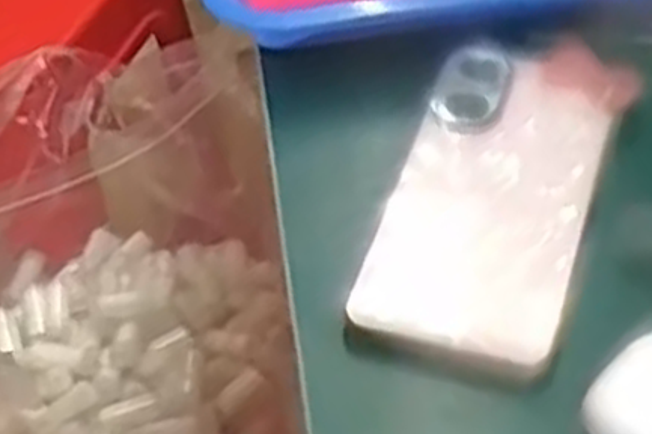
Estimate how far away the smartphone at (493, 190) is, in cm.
45.4
